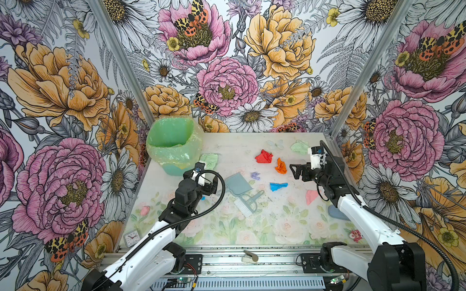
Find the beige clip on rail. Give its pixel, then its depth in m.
(251, 257), 0.754 m
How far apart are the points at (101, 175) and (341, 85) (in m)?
1.247
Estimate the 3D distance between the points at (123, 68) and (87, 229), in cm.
71.3
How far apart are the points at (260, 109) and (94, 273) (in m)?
0.996
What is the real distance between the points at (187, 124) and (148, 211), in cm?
46.1
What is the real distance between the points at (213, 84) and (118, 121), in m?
0.499
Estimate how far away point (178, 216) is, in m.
0.584
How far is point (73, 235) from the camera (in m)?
0.628
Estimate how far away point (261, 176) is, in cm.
102.1
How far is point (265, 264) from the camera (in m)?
0.771
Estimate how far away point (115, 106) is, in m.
0.837
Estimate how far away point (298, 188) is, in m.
0.986
